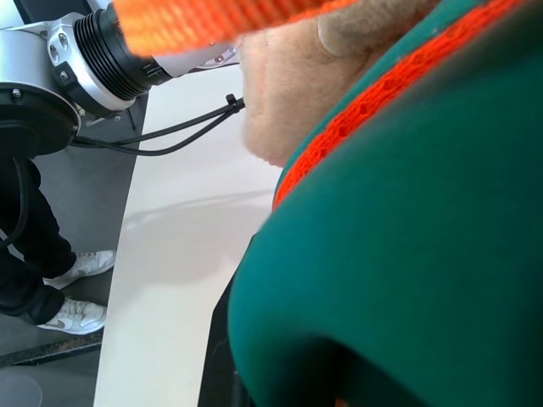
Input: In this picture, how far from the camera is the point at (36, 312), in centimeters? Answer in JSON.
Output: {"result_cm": 84.9}
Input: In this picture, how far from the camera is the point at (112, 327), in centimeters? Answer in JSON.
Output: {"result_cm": 30.5}
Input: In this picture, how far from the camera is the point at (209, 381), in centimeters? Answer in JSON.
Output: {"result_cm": 6.0}
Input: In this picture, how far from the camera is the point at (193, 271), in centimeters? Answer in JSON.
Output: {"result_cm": 33.1}
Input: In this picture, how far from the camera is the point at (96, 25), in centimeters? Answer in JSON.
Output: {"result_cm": 18.8}
